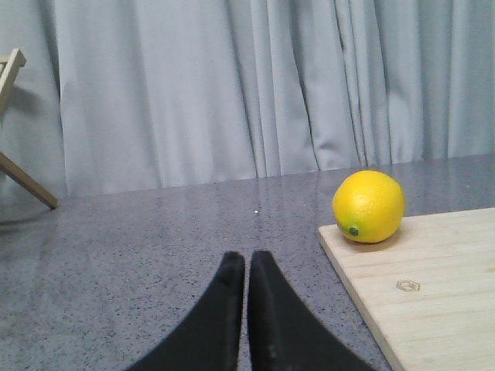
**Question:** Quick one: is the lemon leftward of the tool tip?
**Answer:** No

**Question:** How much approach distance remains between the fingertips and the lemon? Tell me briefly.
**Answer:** Still 8.6 in.

